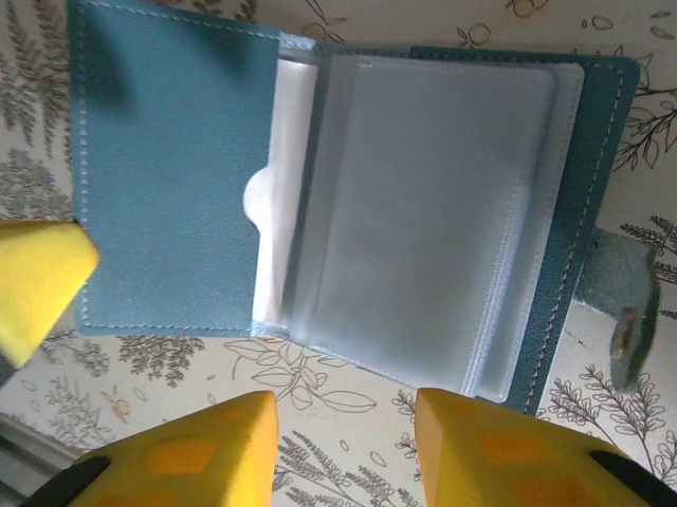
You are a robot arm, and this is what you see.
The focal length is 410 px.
The point at [38, 327] appears at a camera distance of 11.1 cm.
The point at [211, 77] and the teal-blue card holder at [180, 180] sit about 3.2 cm from each other.
Subtracting the depth of the point at [504, 247] from that of the point at [293, 238] gives 2.4 cm.
